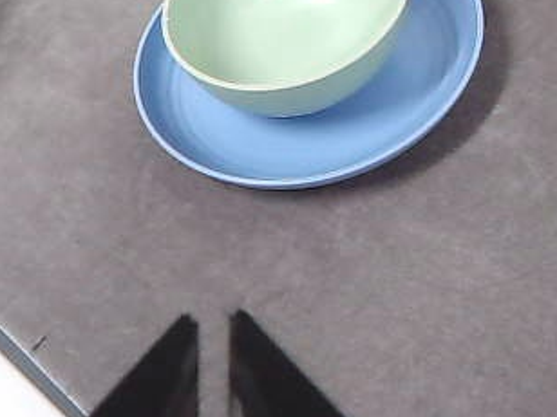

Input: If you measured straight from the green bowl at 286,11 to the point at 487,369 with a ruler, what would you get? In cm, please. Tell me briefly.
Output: Approximately 23 cm.
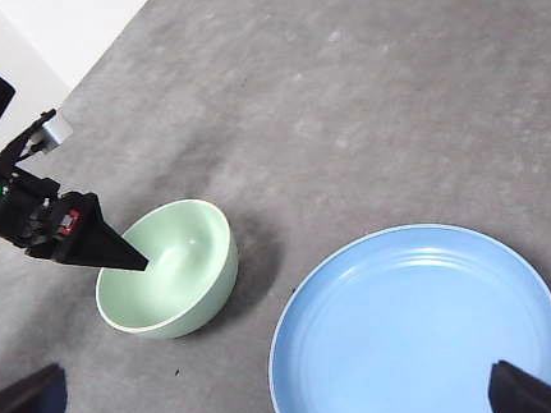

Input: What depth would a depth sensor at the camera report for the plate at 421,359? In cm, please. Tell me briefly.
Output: 40 cm.
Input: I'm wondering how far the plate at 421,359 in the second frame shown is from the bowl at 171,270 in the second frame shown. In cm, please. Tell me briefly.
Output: My estimate is 25 cm.
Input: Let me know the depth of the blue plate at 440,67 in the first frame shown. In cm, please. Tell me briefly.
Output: Roughly 45 cm.
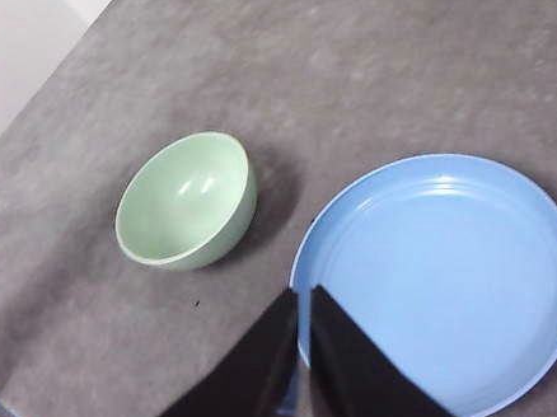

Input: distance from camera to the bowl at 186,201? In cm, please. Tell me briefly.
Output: Maybe 57 cm.
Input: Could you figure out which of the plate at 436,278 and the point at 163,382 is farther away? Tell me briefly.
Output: It's the point at 163,382.
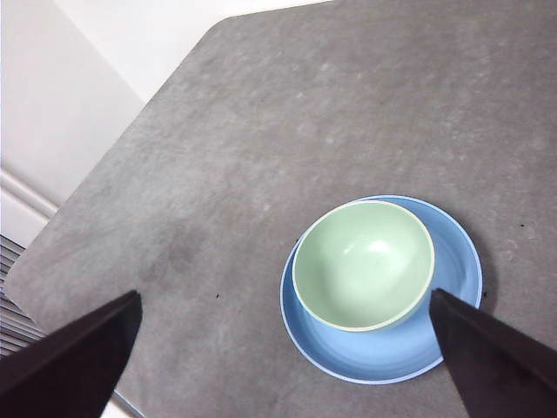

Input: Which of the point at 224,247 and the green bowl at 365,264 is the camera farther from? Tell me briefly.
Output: Looks like the point at 224,247.
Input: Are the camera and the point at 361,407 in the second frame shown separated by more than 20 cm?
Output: Yes.
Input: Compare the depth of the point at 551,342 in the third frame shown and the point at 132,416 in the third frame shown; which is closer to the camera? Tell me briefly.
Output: The point at 551,342 in the third frame shown, it seems.
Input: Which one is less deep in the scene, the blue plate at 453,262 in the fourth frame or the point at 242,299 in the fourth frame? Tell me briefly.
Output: The closer one is the blue plate at 453,262 in the fourth frame.
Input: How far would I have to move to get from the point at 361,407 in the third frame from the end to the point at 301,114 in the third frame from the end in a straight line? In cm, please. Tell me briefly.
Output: I get 33 cm.
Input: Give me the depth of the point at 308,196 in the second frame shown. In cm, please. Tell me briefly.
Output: The depth is 54 cm.
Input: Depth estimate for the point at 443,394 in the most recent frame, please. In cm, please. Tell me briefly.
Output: It's 33 cm away.
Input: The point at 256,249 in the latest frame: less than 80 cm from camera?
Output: Yes.
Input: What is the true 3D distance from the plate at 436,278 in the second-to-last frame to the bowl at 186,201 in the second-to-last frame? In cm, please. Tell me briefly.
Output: That's roughly 26 cm.
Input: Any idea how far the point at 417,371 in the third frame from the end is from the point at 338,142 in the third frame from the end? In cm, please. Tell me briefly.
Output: I get 25 cm.
